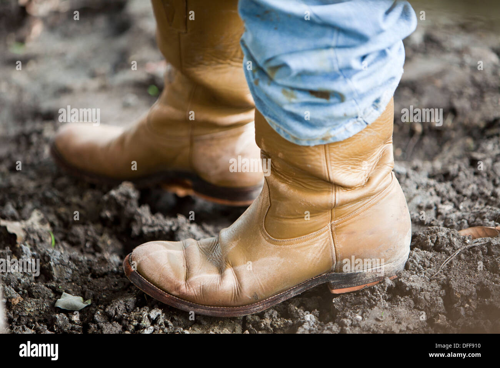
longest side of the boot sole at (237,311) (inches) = 10.8
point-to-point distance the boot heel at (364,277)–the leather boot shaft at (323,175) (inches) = 5.2
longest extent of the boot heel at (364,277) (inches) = 3.2
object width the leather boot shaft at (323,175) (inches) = 5.0
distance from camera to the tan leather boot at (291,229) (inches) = 25.7
